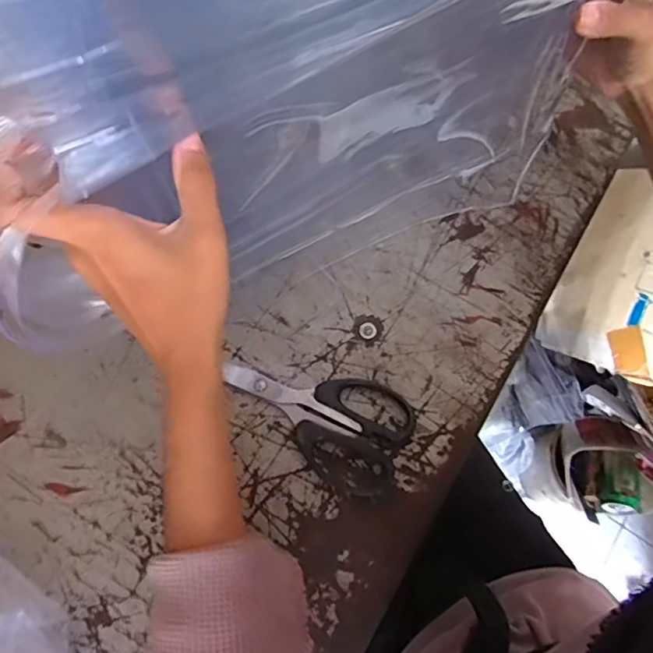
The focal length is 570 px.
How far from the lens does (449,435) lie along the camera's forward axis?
15.40 inches

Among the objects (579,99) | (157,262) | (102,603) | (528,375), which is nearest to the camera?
(157,262)

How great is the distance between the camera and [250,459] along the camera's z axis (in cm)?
38.3

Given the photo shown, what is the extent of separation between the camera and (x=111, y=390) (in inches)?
15.56

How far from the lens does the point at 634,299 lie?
0.856m

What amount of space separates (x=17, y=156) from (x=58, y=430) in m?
0.217

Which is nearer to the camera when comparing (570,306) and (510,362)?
(510,362)

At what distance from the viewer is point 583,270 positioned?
0.928 m

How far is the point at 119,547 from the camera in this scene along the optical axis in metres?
0.361

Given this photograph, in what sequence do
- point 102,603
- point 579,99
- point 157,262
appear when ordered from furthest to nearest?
point 579,99 → point 102,603 → point 157,262

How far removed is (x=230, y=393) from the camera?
395 mm

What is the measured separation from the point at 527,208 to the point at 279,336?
226 mm

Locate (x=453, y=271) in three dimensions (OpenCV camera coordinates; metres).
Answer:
(0.097, -0.042, 0.436)

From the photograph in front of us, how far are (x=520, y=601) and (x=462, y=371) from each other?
0.219 metres

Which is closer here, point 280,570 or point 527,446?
point 280,570

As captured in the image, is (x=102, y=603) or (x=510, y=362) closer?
(x=102, y=603)

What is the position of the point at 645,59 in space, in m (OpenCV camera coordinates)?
(0.193, -0.161, 0.344)

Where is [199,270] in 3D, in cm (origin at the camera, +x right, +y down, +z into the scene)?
(-5.9, -2.6, 26.3)

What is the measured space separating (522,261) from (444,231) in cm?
6.4

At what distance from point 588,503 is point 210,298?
93.6 cm

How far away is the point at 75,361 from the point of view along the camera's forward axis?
403 millimetres

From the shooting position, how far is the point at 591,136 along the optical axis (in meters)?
0.483

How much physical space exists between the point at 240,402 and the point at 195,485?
0.126 metres
